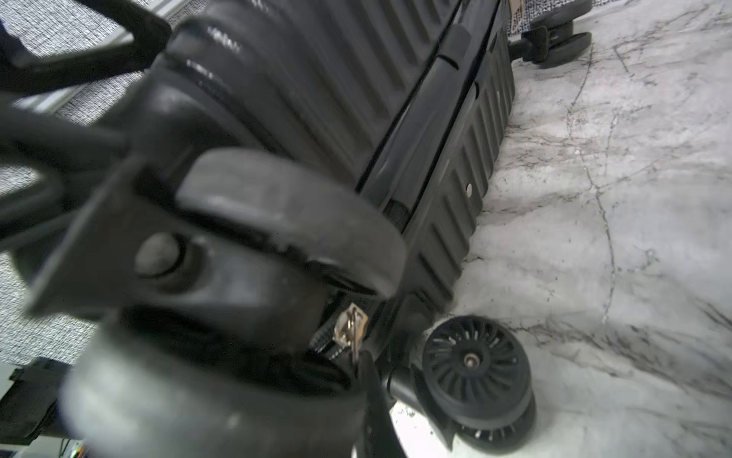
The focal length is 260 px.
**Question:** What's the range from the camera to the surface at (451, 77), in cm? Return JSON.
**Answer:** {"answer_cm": 14.2}

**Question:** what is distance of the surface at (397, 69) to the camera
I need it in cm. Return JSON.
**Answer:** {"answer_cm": 11.7}

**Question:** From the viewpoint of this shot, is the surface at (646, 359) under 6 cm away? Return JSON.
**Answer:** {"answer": false}

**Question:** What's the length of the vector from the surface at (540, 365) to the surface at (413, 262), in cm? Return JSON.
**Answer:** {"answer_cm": 9.9}

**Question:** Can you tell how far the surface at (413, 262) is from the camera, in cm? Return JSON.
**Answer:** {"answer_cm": 14.1}

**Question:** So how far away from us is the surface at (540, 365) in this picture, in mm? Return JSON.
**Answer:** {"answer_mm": 152}

